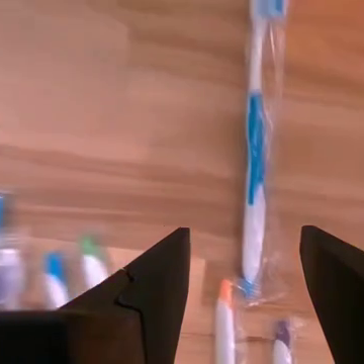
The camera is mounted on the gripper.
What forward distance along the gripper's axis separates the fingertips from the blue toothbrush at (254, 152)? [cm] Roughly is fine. 8 cm.
